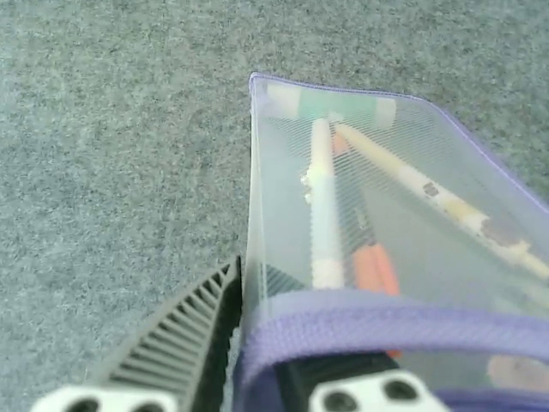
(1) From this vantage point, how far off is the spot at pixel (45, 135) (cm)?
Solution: 26.5 cm, roughly.
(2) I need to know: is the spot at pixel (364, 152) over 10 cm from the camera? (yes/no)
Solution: yes
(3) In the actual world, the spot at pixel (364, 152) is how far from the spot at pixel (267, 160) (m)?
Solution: Close to 0.063 m.
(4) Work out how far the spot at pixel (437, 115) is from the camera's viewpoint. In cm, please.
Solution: It's roughly 26.4 cm from the lens.
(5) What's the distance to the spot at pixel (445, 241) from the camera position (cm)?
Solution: It's roughly 23.9 cm from the lens.
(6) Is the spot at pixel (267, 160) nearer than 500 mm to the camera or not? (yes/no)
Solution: yes
